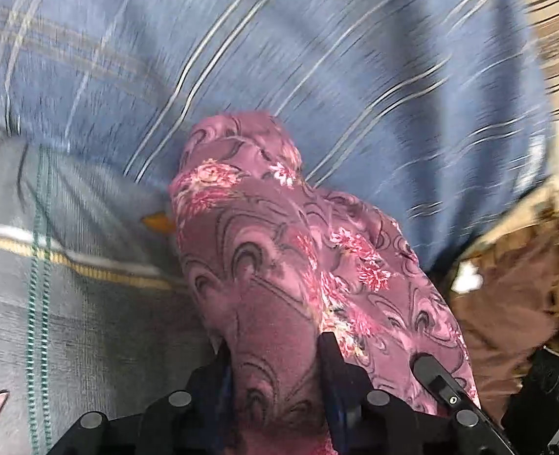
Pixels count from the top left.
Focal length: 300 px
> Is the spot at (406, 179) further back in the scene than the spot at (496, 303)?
no
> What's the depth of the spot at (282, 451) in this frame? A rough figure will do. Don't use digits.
three inches
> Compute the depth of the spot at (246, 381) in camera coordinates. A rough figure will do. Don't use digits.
four inches
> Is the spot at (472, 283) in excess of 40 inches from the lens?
no
